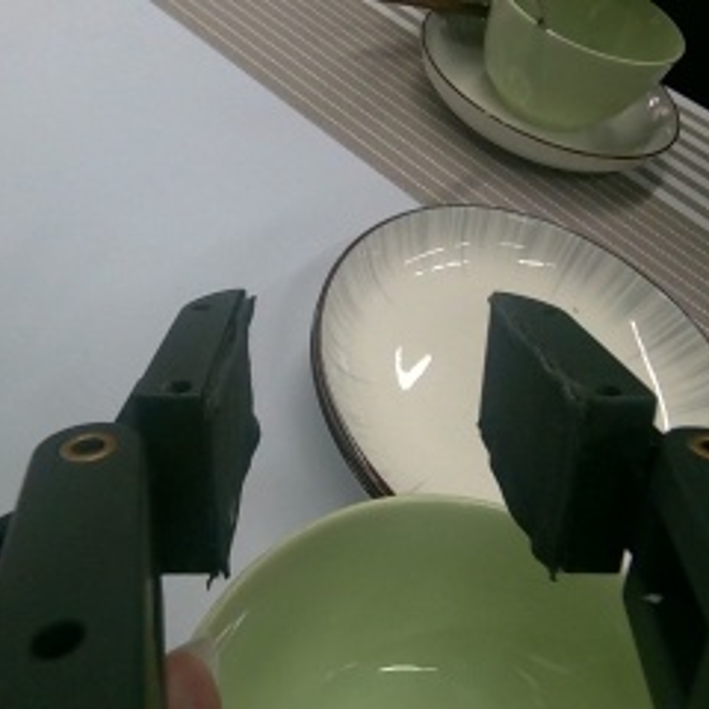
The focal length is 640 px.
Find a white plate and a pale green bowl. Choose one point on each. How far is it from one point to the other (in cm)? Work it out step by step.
White plate: pixel (420, 270), depth ≈ 29.1 cm
Pale green bowl: pixel (577, 66), depth ≈ 36.2 cm
Offset across the image ≈ 16.0 cm
Depth offset = 36.2 − 29.1 = 7.1 cm
Total distance = √(offset across the image² + depth offset²) = √(16.0² + 7.1²) = 17.5 cm
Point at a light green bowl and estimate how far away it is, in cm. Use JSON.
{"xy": [400, 612], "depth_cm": 15.8}
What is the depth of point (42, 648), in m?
0.05
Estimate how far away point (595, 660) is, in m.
0.15
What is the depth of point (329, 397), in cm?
21.7
